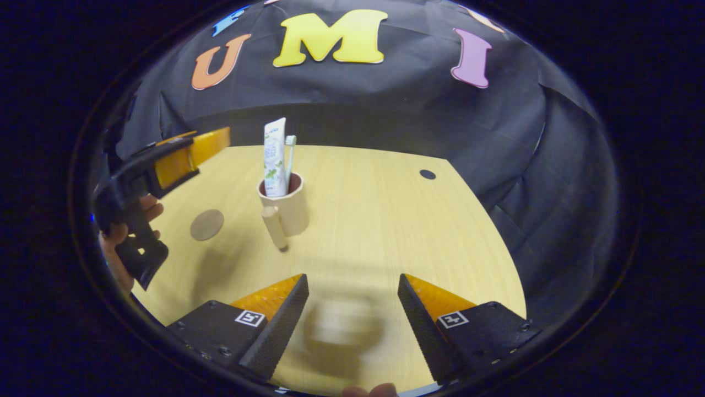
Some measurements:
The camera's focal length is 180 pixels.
Query: Need depth of the spot at x=445, y=162 from the camera. (in inches) Digits only.
Result: 22.4
Query: Need depth of the spot at x=319, y=160 from the camera. (in inches) Digits only.
Result: 20.2
Query: Need depth of the spot at x=486, y=144 from the camera. (in inches) Digits only.
Result: 19.5
Query: Need depth of the spot at x=384, y=91 from the camera. (in inches) Digits only.
Result: 16.4
Query: Need depth of the spot at x=343, y=139 from the camera. (in inches) Digits only.
Result: 22.7
